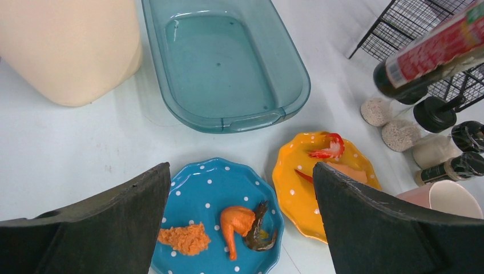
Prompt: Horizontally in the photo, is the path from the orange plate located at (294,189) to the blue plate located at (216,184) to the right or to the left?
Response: left

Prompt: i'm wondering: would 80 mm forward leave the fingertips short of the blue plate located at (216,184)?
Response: yes

